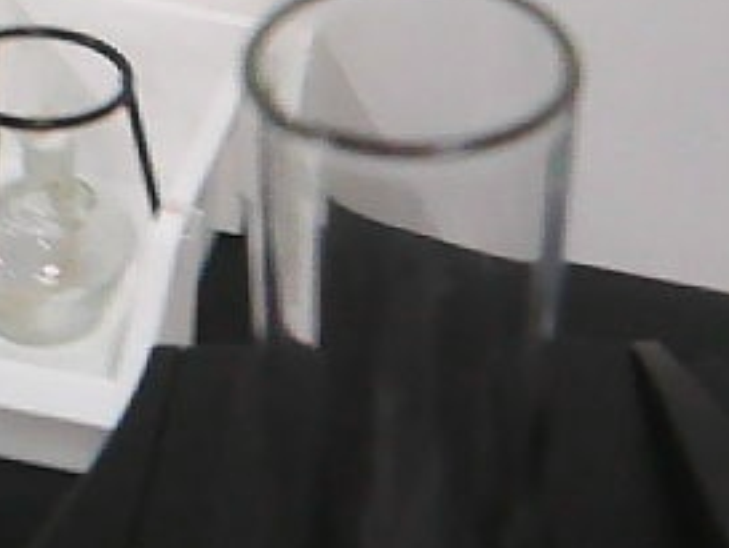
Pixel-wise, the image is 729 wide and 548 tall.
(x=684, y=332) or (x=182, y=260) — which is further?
(x=684, y=332)

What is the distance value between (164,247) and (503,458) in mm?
433

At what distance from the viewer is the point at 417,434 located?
0.332ft

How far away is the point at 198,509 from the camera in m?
0.10

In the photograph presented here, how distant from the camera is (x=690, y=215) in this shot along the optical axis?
706 mm

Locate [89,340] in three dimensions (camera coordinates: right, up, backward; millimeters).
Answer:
(-122, -29, -602)

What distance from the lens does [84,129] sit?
0.58 m

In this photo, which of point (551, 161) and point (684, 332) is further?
point (684, 332)

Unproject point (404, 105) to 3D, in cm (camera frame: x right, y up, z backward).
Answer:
(0.4, 1.8, -14.2)

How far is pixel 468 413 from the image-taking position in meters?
0.10

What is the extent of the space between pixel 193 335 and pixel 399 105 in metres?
0.49

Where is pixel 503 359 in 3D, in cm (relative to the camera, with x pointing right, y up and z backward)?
(1.1, -0.6, -10.2)

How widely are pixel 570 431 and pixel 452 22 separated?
0.143 feet

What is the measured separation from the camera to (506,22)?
5.00 inches

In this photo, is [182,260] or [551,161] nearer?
[551,161]

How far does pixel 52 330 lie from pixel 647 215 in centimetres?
31.6

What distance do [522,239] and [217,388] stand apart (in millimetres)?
28

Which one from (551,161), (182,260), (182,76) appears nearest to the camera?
(551,161)

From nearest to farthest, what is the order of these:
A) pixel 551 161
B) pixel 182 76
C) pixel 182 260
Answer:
pixel 551 161, pixel 182 260, pixel 182 76

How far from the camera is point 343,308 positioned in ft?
0.33

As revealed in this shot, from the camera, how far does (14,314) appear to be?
0.59m

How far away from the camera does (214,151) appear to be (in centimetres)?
57.1
